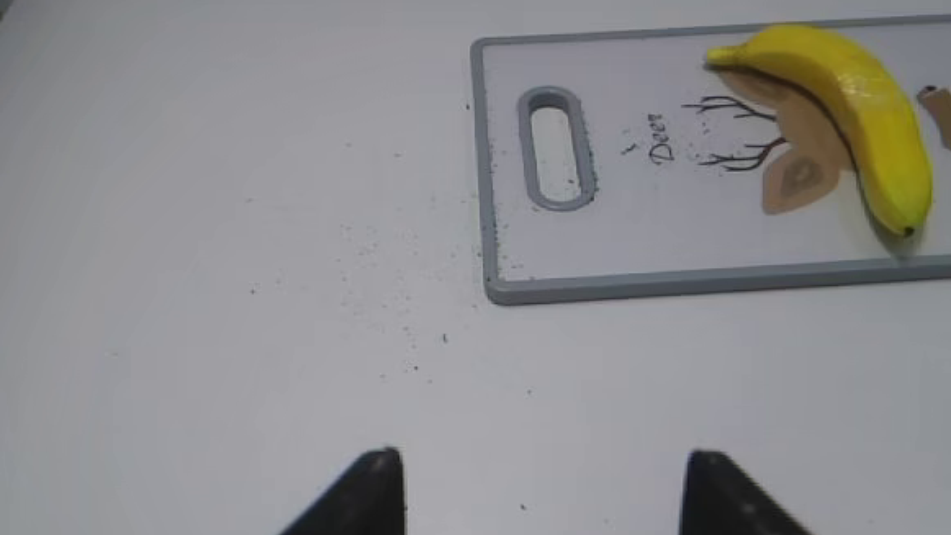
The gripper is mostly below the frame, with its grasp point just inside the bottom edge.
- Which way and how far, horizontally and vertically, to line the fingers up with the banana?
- Right: 188 millimetres / up: 9 millimetres.
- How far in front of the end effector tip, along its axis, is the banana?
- Around 354 millimetres.
